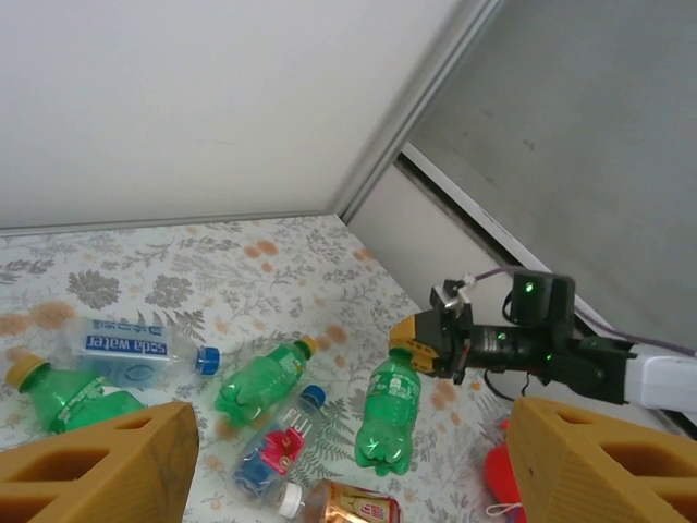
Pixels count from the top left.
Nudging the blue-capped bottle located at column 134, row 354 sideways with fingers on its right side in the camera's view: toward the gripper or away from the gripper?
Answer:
away from the gripper
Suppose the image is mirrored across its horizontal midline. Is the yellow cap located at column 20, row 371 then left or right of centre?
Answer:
left
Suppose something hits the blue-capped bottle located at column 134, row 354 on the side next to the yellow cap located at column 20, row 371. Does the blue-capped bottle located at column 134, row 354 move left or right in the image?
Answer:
right
